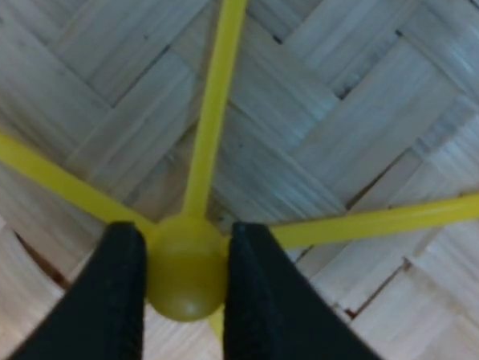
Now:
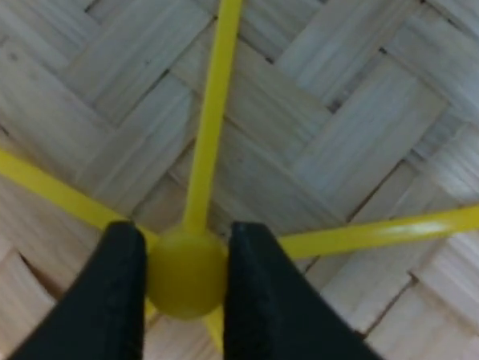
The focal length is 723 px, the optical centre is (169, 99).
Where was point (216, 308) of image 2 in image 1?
moved
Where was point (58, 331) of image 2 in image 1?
on the gripper
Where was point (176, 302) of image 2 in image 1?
moved
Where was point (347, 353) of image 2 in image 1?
on the gripper
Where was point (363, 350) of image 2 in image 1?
on the gripper
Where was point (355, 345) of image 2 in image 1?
on the gripper
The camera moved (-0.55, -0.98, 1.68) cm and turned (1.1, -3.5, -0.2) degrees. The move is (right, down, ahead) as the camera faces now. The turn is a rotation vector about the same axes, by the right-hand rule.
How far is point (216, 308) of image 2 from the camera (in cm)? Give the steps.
In image 1: it moved, so can't triangulate
Estimated depth ≈ 11.9 cm
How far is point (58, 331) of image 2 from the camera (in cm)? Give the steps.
In image 1: it moves with the camera, so can't triangulate
Estimated depth ≈ 8.3 cm
